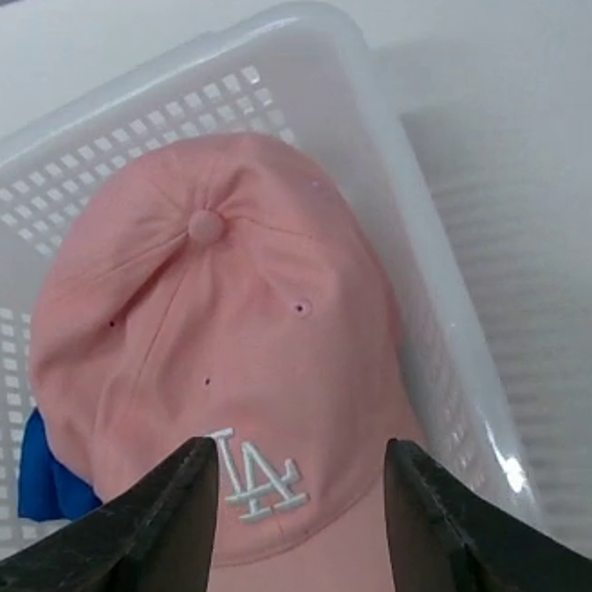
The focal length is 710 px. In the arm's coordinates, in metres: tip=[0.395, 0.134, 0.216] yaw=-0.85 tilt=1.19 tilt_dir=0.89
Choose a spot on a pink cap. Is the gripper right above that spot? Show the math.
Pink cap: at (217, 302)
Spot straight below the gripper: (464, 511)
Gap right in the picture ~ -0.080 m
Gap up in the picture ~ 0.081 m
Picture right, in the arm's axes = (cos(yaw), sin(yaw)) = (cos(-0.85), sin(-0.85)) = (0.660, -0.751)
Picture up, in the arm's axes = (-sin(yaw), cos(yaw)) = (0.751, 0.660)
Move = gap right * picture right + gap up * picture up = -0.080 * (0.660, -0.751) + 0.081 * (0.751, 0.660) = (0.008, 0.114) m
Target = tip + move = (0.395, 0.134) + (0.008, 0.114) = (0.403, 0.248) m
Length of the move = sqrt(0.008**2 + 0.114**2) = 0.114 m
Lined up (within 0.02 m)? 0.114 >= 0.02, so no
